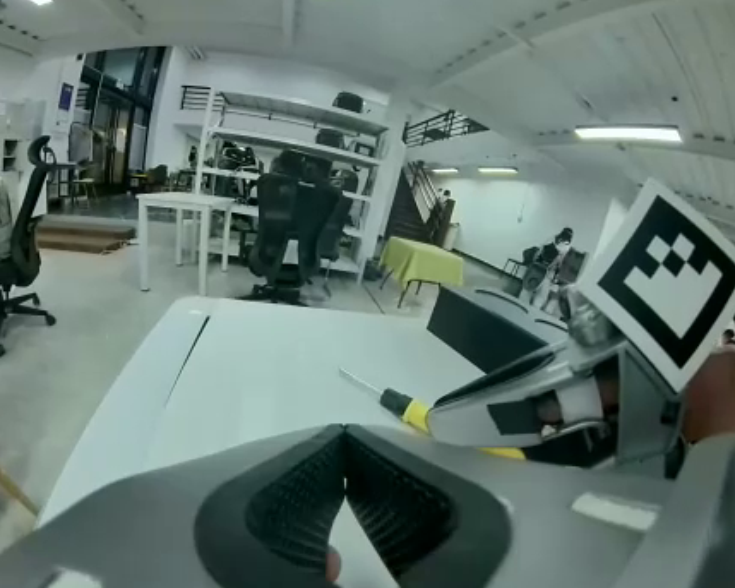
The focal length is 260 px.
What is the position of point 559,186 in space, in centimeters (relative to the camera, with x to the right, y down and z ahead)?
(365.1, -204.9, 416.2)

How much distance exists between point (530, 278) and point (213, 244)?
4.559 meters

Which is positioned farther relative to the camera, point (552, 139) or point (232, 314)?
point (552, 139)

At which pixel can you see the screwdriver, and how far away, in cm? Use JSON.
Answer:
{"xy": [396, 405], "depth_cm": 18.9}

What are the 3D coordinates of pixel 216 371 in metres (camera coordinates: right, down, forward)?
(-0.123, 0.063, 0.186)

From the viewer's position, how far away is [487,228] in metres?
5.548

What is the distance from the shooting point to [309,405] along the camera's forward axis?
0.613 ft

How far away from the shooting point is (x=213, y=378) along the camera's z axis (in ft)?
0.587

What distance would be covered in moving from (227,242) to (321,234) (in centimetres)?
134.1

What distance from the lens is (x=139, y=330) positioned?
1.262 metres

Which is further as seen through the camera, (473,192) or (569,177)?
(473,192)

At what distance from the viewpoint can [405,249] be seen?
2617 mm

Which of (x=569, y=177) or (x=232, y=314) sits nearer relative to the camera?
(x=232, y=314)

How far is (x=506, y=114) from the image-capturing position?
3.256 meters

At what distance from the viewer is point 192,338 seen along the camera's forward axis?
213mm

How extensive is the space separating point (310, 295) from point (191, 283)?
1.111 meters

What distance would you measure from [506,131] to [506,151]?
1.385 m

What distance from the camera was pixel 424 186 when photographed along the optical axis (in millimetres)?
5697
